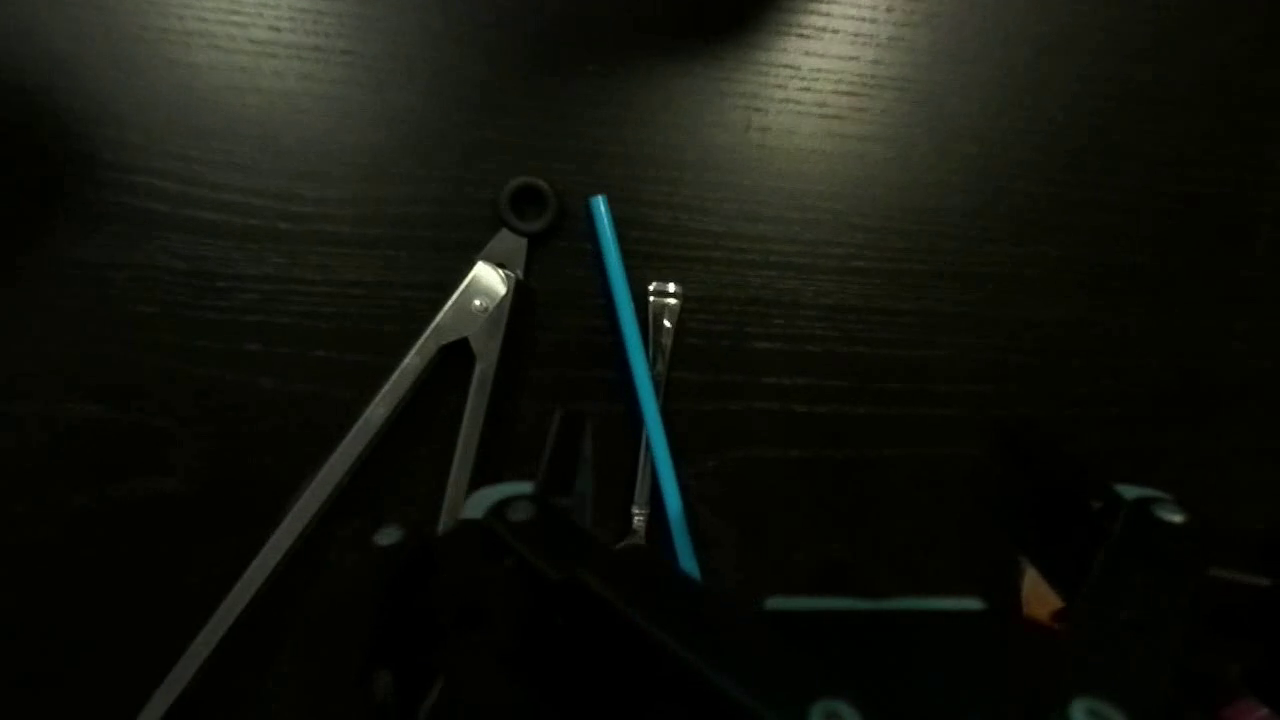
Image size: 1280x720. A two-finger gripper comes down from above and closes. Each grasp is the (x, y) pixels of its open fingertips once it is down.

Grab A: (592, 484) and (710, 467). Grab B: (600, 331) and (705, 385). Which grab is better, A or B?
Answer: A

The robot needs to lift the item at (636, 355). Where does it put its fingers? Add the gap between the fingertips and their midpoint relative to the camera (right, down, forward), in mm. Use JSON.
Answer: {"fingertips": [[601, 405], [696, 395]], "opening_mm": 38, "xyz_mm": [2, 15, 291]}

